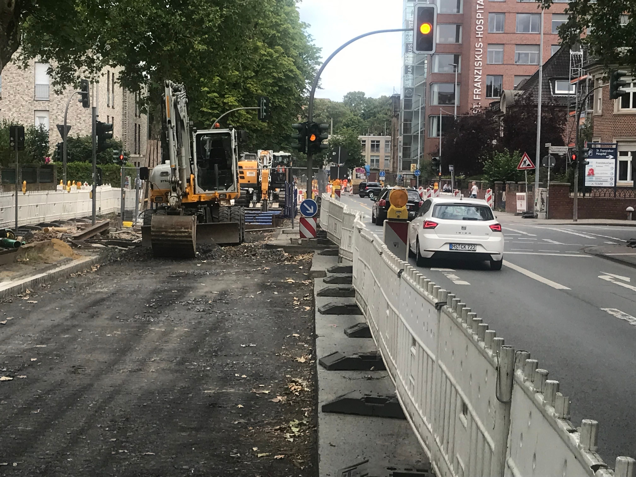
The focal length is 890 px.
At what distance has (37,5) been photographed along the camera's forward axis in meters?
18.6

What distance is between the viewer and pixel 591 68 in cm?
5134

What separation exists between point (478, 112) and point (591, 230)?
33.8 meters

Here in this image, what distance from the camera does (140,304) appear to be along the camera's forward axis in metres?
12.8

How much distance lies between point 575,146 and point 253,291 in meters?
32.7

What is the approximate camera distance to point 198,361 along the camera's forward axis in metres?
8.78

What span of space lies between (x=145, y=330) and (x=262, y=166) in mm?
37738

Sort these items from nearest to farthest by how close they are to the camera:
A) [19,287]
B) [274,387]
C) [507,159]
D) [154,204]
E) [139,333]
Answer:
[274,387], [139,333], [19,287], [154,204], [507,159]

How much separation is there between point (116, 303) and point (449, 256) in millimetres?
8444

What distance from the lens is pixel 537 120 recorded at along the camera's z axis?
5016 centimetres

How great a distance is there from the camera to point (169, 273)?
56.4ft

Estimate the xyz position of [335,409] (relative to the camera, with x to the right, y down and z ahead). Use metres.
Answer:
(0.13, 1.20, 6.29)

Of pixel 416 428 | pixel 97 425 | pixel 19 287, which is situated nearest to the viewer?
pixel 416 428

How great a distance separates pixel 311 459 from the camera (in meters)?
5.76

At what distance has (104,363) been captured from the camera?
339 inches

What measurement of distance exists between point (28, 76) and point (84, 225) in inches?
1445

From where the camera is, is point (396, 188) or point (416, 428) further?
point (396, 188)

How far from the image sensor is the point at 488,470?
3258 millimetres

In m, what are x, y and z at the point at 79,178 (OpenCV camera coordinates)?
(-15.50, -3.93, 58.16)

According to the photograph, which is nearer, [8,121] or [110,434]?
[110,434]

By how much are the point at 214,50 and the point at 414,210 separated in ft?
36.8

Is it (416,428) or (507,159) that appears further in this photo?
(507,159)

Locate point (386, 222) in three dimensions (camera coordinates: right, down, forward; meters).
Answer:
(0.97, -0.22, 12.60)
